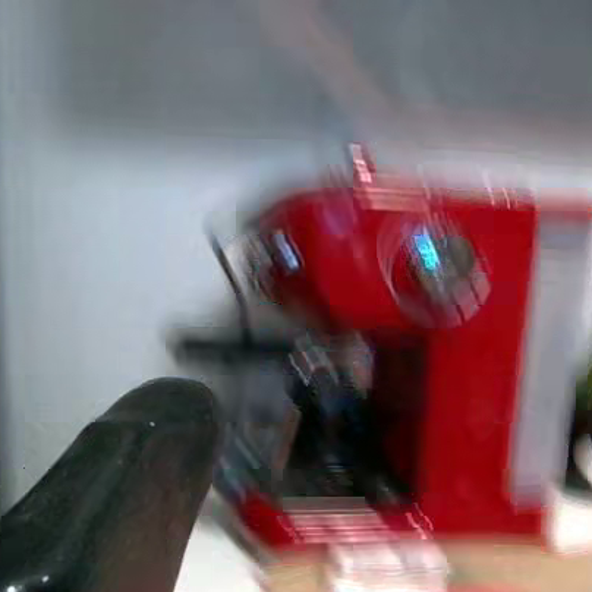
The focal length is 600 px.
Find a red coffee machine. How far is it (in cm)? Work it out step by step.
Pixel: (459, 285)
Edge pixels: (381, 536), (429, 185)
Span in the image = √((429 - 381)² + (536 - 185)²) = 354 px
Real span ≈ 26.0 cm
Depth = focal length × real span / span in the image = 600 × 26.0 / 354 = 44.1 cm
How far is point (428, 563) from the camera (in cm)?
43.6
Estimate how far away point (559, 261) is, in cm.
44.8
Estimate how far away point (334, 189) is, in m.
0.414
